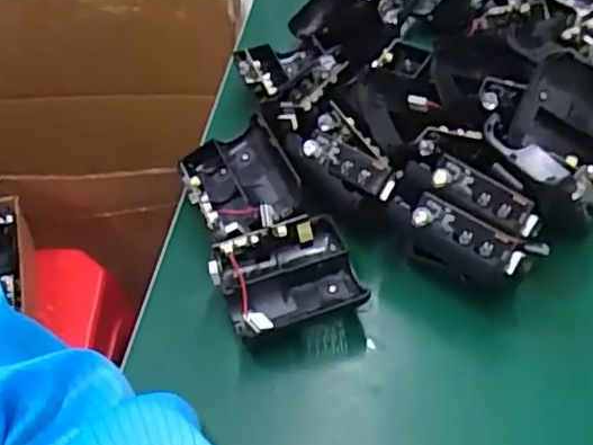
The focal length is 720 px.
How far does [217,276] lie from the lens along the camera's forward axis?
1.397ft

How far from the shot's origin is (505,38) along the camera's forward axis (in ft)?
1.621

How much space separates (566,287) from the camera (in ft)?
1.445

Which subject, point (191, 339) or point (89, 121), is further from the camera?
point (89, 121)

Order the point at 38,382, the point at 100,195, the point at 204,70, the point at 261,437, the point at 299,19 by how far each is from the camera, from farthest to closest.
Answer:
the point at 204,70 > the point at 100,195 > the point at 299,19 > the point at 261,437 > the point at 38,382

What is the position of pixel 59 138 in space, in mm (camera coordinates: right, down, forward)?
(-467, -165, 1425)

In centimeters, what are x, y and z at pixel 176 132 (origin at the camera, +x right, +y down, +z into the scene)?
(-21.7, -16.1, 130.9)

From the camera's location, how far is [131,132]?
1.331m

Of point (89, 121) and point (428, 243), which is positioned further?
point (89, 121)

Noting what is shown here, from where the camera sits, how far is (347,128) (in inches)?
18.68

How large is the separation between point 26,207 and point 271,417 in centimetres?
56.8

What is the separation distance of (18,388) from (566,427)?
274 millimetres

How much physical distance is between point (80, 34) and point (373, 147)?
84.6cm

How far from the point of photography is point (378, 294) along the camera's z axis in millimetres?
442

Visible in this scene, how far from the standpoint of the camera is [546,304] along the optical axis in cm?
43.1

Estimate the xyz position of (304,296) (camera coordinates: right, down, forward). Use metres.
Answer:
(0.005, 0.045, 0.434)

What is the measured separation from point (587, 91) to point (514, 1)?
170 mm

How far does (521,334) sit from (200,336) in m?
0.188

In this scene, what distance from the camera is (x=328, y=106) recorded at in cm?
47.4

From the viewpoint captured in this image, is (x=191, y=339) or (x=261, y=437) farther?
(x=191, y=339)

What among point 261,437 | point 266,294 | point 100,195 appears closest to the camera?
point 261,437

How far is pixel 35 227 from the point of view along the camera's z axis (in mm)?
862

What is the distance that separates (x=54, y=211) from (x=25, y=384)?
1.962 feet
